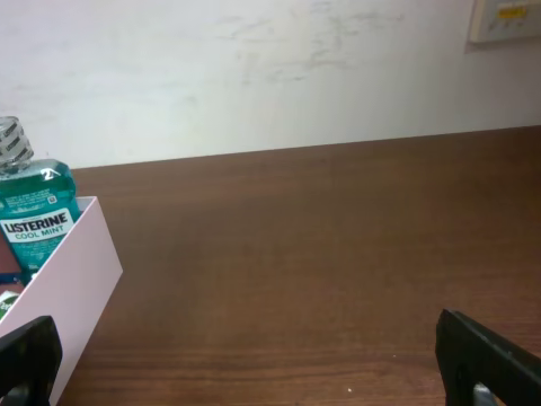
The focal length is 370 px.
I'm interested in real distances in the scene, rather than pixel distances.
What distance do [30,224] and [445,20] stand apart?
0.59 m

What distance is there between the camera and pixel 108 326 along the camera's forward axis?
312mm

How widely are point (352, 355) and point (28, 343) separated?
25.0 centimetres

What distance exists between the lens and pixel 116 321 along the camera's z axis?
0.32m

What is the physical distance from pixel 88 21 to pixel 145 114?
15.4cm

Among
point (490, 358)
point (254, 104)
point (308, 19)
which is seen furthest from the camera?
point (254, 104)

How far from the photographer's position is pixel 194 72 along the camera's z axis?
0.55m

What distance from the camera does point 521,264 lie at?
1.179 ft

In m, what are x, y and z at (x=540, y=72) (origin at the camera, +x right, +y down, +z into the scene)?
(0.409, -0.199, 0.596)

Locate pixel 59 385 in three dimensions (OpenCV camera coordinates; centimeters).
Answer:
(-15.7, 13.6, 25.6)

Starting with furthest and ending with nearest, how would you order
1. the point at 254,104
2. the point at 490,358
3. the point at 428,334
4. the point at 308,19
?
the point at 254,104 → the point at 308,19 → the point at 428,334 → the point at 490,358

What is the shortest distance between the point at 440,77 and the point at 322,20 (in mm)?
205

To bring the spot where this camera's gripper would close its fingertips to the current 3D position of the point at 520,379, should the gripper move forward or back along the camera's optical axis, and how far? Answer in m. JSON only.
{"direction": "back", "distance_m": 0.023}

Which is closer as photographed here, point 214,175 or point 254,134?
point 214,175

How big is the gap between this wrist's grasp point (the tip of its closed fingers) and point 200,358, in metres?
0.21

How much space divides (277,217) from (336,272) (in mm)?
113

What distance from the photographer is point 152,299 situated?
1.111 ft

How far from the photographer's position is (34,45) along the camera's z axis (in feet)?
1.68

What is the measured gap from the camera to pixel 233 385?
10.40 inches

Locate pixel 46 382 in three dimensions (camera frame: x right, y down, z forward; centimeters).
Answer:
(-5.5, 4.4, 8.4)

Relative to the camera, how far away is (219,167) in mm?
577

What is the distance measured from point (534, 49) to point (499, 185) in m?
0.25

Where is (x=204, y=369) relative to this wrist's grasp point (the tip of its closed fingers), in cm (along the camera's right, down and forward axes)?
(-4.1, 9.2, 18.1)

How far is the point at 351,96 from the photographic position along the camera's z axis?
0.59 m

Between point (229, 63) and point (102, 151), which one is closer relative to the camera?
point (229, 63)

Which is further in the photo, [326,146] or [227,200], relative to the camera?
[326,146]

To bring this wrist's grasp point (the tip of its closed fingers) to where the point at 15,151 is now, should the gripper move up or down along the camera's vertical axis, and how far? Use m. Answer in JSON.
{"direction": "up", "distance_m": 0.076}
